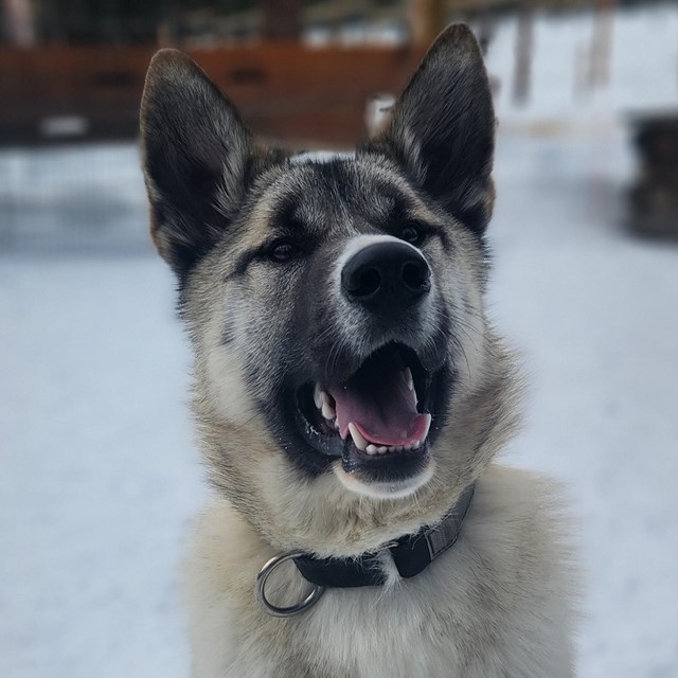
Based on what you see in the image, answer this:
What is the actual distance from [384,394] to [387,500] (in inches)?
9.4

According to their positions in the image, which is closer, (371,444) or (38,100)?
(371,444)

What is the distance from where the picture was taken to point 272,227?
1794mm

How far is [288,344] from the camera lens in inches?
66.0

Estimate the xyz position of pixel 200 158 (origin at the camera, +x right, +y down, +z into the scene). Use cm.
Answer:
(-38, -50, 194)

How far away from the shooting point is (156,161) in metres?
1.83

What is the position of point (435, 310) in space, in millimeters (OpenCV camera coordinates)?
(212, -61, 1548)

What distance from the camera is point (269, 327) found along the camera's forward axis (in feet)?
5.68

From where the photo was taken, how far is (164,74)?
172 centimetres

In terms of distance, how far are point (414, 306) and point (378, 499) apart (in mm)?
441

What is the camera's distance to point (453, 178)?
78.5 inches

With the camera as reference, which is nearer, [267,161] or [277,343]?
[277,343]

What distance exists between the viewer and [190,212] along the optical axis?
1.96 metres

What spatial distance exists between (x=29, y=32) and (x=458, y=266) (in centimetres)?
804

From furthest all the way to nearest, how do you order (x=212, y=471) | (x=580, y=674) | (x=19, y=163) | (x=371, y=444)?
(x=19, y=163), (x=580, y=674), (x=212, y=471), (x=371, y=444)

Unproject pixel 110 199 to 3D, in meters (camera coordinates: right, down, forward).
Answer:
(-2.88, -1.76, 8.91)

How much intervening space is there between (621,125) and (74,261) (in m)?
7.24

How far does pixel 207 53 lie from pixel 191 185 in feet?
18.4

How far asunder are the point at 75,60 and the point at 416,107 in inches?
243

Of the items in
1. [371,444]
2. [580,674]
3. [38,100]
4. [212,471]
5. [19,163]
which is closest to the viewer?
[371,444]

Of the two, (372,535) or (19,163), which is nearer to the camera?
(372,535)

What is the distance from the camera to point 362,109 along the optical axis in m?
7.89

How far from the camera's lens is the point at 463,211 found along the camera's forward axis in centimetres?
200
